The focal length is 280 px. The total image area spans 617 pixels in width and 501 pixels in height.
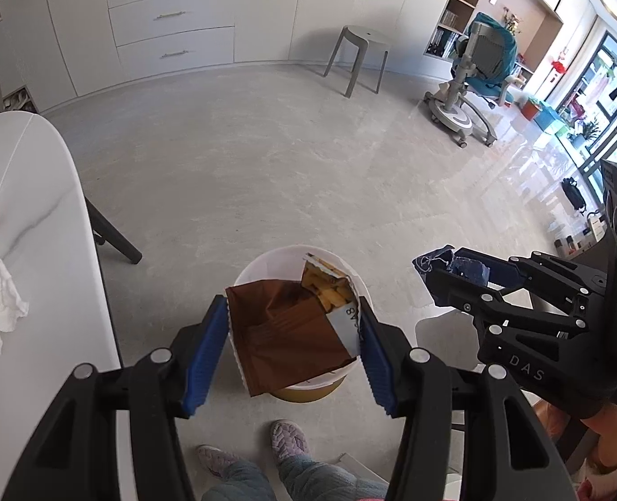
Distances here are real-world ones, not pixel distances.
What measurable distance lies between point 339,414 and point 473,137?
2132mm

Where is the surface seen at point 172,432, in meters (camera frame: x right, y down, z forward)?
(-0.030, 0.042, 0.047)

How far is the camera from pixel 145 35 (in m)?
1.081

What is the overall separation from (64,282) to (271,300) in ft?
0.762

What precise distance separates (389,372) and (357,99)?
6.235ft

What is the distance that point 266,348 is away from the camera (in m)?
0.110

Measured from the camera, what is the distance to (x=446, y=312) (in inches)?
43.97

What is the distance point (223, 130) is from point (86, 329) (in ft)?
4.416

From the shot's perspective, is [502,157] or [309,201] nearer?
[309,201]

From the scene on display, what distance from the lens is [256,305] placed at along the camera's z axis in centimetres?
11.2

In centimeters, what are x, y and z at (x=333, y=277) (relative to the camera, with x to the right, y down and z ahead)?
(1.0, 1.1, 11.4)

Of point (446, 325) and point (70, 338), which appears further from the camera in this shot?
point (446, 325)

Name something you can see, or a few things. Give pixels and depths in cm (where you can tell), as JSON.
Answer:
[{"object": "white oval table", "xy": [49, 198]}, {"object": "white trash bin", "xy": [259, 269], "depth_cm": 50.2}, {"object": "brown snack bag", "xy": [286, 336], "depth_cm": 10.8}, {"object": "grey stool", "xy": [360, 60], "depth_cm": 138.7}, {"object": "white tissue", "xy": [0, 300]}]

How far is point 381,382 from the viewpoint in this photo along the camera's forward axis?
76mm

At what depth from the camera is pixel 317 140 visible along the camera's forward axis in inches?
54.31

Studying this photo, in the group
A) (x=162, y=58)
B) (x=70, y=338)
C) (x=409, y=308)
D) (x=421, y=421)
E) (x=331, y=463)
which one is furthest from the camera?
(x=162, y=58)

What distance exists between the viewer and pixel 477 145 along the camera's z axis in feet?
5.749

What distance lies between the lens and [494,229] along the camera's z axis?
54.86 inches
